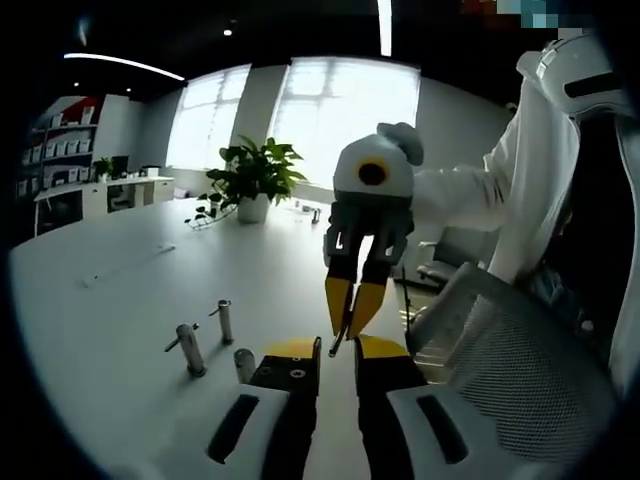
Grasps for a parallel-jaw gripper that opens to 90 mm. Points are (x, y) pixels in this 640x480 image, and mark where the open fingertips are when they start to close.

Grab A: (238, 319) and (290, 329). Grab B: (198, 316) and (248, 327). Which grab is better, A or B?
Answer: B

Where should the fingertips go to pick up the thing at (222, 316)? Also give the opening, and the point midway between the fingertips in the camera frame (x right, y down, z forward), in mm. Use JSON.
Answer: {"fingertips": [[212, 333], [237, 312]], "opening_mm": 54, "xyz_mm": [-134, 98, 226]}

